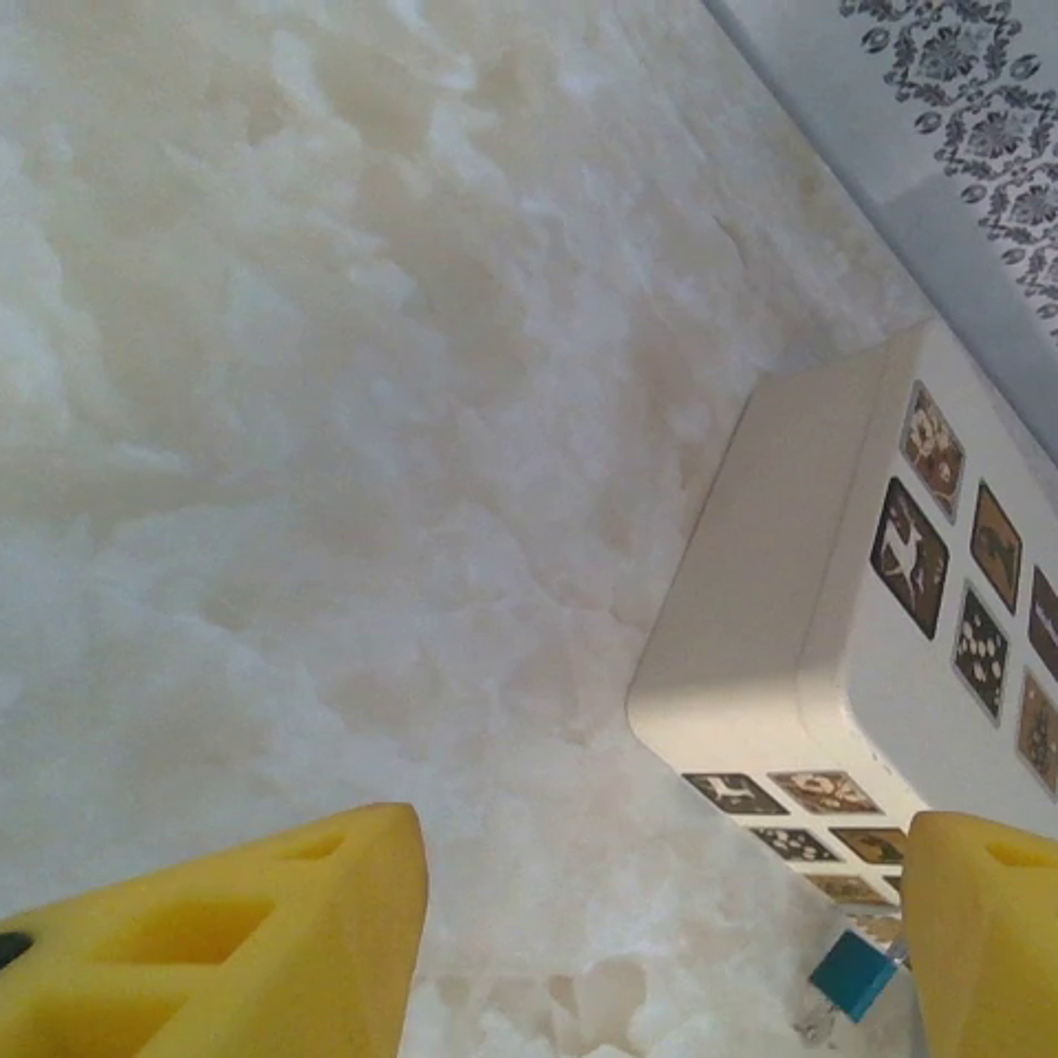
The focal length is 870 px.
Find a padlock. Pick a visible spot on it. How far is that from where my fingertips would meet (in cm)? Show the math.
Where the fingertips would meet: at (665, 852), depth ≈ 9.4 cm
Padlock: at (858, 973), depth ≈ 31.1 cm
Ahead = object depth − fingertip depth = 31.1 − 9.4 = 21.7 cm
Right of the fingertips ≈ 7.2 cm
Down from the fingertips ≈ 12.3 cm
Total distance = √(ahead² + right² + down²) = √(21.7² + 7.2² + 12.3²) = 26.0 cm
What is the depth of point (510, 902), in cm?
23.7
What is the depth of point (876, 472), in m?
0.273
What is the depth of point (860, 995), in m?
0.305
